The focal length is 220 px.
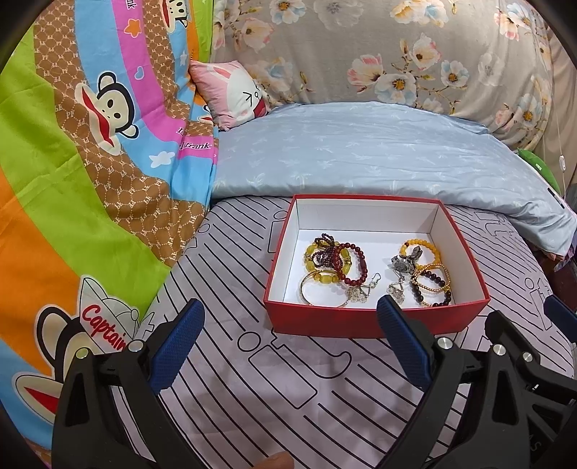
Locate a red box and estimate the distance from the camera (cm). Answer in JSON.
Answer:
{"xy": [361, 319], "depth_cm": 17.9}

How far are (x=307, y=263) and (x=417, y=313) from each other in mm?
161

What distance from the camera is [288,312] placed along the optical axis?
18.9 centimetres

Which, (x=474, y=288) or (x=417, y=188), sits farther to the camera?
(x=417, y=188)

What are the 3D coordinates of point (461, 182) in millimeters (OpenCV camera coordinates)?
(382, -115, 373)

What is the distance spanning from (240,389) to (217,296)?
125 mm

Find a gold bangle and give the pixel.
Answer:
(317, 289)

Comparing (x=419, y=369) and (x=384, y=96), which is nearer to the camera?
(x=419, y=369)

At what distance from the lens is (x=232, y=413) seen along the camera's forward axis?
0.16 meters

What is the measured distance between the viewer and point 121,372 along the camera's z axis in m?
0.05

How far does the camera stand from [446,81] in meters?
0.69

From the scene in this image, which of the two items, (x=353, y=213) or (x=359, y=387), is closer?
(x=359, y=387)

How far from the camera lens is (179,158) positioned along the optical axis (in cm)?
46.7

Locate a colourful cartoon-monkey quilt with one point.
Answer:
(83, 173)

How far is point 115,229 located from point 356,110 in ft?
3.29

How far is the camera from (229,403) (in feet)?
0.54

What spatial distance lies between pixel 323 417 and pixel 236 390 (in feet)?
0.29

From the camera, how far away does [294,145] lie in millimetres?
560

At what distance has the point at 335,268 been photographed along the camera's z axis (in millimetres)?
267

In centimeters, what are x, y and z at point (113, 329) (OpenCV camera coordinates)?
(-22.6, 12.2, 19.9)

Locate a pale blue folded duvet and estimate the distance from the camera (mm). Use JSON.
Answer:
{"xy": [379, 159], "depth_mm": 466}

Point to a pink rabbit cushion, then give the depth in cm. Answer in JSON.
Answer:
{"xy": [234, 90], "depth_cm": 75.6}
